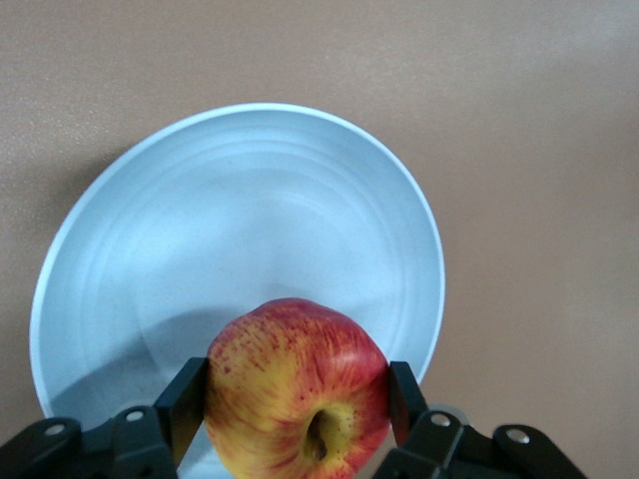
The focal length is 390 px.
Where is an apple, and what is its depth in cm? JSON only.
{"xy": [297, 389], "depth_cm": 12.6}
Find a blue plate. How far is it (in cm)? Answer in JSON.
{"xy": [150, 240], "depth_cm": 17.1}
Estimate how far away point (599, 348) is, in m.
0.362
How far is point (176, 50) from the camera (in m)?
0.172
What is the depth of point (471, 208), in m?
0.264
